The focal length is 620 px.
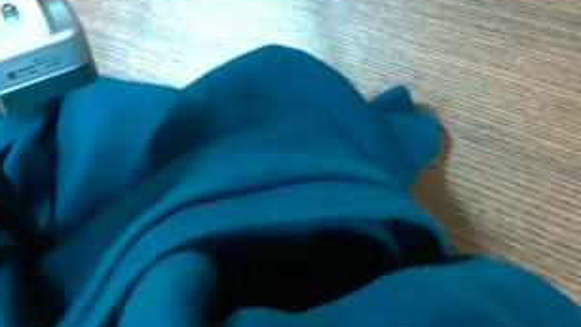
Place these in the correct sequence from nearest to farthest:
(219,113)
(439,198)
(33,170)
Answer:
1. (439,198)
2. (219,113)
3. (33,170)

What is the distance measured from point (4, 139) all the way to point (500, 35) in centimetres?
25.7

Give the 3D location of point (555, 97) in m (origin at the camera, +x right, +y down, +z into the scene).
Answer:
(0.110, -0.027, 0.254)

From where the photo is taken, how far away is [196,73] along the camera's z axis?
0.340 m

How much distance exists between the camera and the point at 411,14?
0.965 feet

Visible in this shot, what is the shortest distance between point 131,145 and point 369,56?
125 mm

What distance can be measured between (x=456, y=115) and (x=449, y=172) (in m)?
0.026

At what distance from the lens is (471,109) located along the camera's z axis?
0.879 ft

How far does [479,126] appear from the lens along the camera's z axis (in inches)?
10.41

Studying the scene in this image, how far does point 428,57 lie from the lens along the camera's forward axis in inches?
11.17

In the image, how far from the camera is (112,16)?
382mm

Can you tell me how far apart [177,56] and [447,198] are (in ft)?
0.572

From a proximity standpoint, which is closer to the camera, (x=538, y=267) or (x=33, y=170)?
(x=538, y=267)

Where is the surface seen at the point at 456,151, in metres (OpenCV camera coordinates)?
(0.072, -0.005, 0.265)

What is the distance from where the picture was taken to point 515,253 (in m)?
0.243

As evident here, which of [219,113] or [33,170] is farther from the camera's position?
[33,170]

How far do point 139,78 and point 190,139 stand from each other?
0.086 metres

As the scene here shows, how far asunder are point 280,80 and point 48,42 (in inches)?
3.97

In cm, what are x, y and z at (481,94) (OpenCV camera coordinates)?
(8.3, -3.0, 26.8)

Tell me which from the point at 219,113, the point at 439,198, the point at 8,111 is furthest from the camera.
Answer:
the point at 219,113

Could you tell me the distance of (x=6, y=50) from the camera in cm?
21.6

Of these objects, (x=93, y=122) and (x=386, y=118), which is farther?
(x=93, y=122)

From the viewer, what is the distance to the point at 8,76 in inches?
8.67
